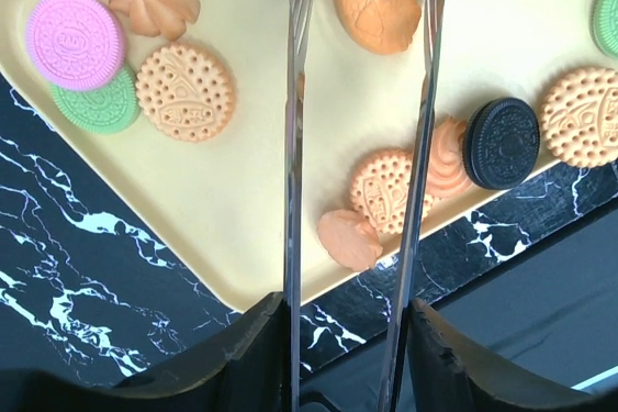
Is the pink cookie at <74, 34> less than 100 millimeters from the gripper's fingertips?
no

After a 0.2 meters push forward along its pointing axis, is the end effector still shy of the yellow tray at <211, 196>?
no

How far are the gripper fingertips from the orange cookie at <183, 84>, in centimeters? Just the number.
14.6

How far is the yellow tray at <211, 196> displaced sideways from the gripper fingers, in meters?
left by 0.082

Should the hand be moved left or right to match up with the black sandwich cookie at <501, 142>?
right

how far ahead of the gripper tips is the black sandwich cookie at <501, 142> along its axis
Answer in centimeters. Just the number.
9.4

